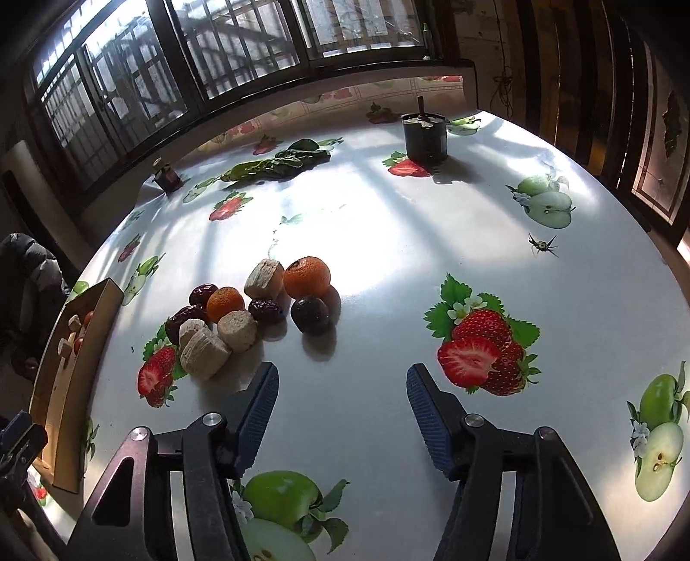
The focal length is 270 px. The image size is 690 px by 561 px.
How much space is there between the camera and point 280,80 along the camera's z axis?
36.65 inches

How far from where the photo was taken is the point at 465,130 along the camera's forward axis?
351mm

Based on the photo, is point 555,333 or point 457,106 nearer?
point 555,333

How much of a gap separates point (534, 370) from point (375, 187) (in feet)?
0.813

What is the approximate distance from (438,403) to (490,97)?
1.463m

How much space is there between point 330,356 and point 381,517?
10.6cm

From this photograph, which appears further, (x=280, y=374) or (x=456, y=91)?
(x=456, y=91)

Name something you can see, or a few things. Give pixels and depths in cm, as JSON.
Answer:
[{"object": "table", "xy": [388, 241], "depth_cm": 22.3}]

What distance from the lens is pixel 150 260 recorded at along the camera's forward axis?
33.1 cm

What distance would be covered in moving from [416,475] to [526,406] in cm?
7.4

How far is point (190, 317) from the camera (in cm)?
19.7

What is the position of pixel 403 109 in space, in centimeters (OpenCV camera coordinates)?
(13.5, -40.8, 45.7)

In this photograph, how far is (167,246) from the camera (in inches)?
13.26

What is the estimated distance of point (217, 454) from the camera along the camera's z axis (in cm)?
6.2

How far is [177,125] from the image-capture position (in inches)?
40.80

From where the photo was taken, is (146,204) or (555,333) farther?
(146,204)

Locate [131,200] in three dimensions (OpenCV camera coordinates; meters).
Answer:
(-1.340, -0.621, 1.212)

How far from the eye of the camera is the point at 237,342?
0.176 m
